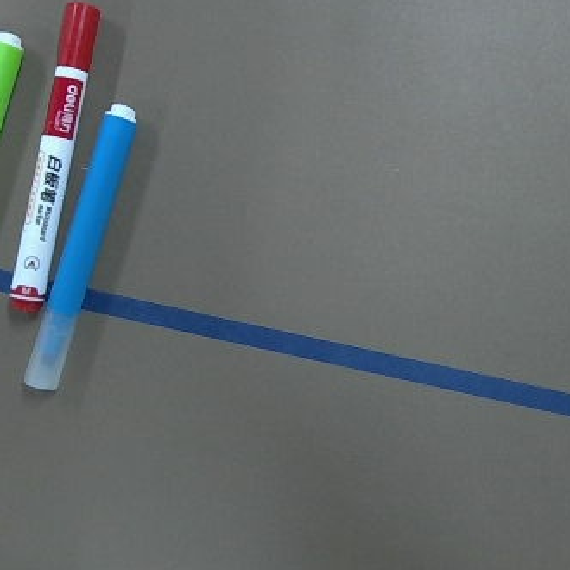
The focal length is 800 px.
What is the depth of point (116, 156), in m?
0.36
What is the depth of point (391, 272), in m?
0.37
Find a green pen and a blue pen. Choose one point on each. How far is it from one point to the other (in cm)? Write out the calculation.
Green pen: at (4, 54), depth ≈ 37.2 cm
Blue pen: at (120, 125), depth ≈ 36.5 cm
Gap across the image ≈ 6.5 cm
Depth gap = 37.2 - 36.5 = 0.7 cm
Total distance = √(gap across the image² + depth gap²) = √(6.5² + 0.7²) = 6.5 cm
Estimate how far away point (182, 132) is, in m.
0.38
